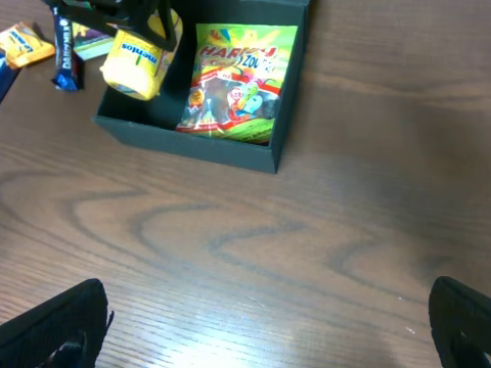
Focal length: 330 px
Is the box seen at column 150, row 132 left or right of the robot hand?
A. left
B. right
A. left
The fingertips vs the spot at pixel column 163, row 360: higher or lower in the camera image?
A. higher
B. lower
A. higher
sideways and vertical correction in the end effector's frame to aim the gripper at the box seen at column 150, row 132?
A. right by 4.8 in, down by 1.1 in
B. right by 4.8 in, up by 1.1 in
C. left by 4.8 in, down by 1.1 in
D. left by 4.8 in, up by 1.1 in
C. left by 4.8 in, down by 1.1 in
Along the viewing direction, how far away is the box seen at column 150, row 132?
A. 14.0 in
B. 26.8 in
A. 14.0 in
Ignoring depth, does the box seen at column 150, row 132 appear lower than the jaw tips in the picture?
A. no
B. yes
A. no
